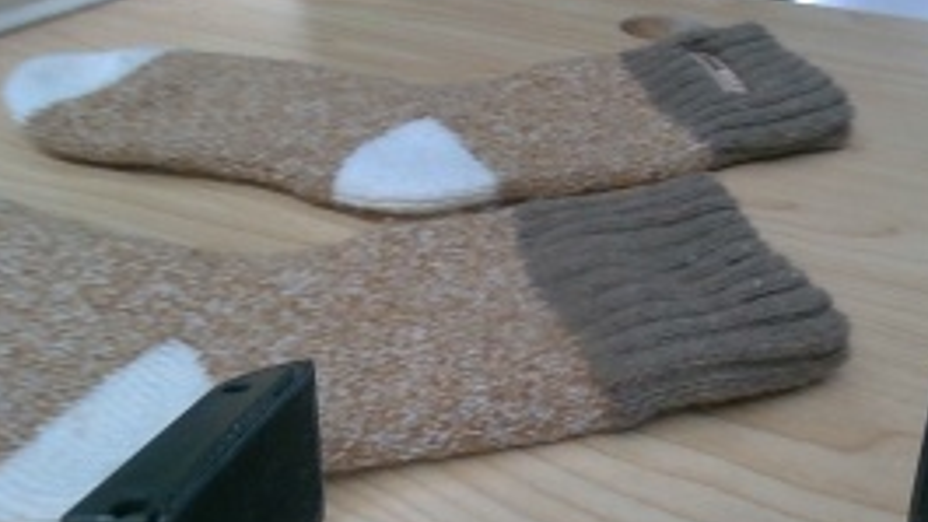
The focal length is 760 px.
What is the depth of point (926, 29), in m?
0.407
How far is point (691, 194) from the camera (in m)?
0.220
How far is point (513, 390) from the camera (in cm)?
17.0
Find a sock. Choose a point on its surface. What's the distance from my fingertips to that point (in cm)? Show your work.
Where the fingertips would meet: at (601, 415), depth ≈ 11.2 cm
Sock: at (705, 99), depth ≈ 28.8 cm
Forward = object depth - fingertip depth = 28.8 - 11.2 = 17.6 cm
Right of the fingertips ≈ 5.3 cm
Down from the fingertips ≈ -10.9 cm
Straight-line distance = √(forward² + right² + down²) = √(17.6² + 5.3² + (-10.9)²) = 21.4 cm
